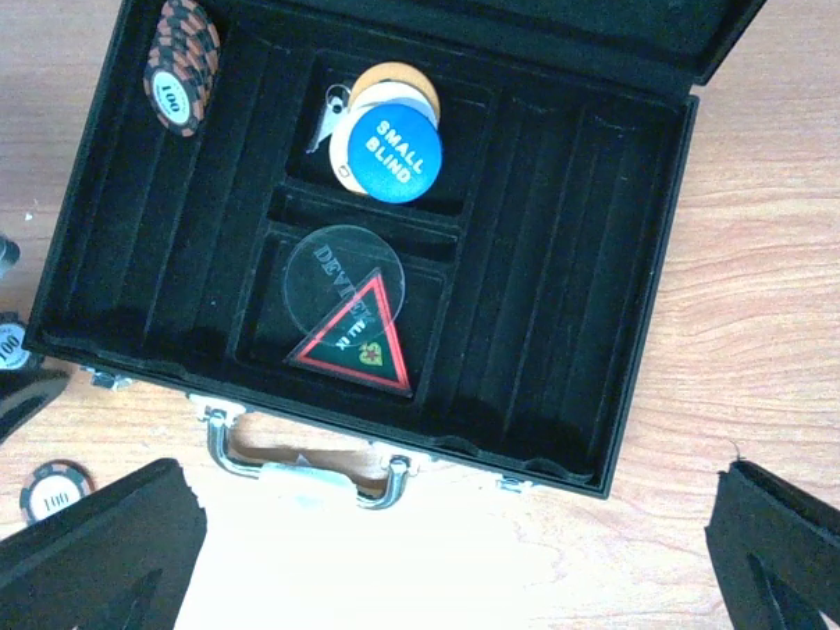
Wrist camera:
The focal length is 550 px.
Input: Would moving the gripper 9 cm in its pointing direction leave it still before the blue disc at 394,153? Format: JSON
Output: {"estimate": true}
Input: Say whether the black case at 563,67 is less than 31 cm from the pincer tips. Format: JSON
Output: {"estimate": true}
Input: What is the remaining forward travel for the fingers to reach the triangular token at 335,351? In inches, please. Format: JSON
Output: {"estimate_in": 6.7}
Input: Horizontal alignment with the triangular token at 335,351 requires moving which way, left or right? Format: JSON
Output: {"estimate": "left"}
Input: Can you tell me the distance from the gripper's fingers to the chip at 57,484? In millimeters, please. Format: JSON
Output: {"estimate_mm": 296}
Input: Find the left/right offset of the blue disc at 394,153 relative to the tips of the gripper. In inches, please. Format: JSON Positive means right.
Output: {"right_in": -1.2}
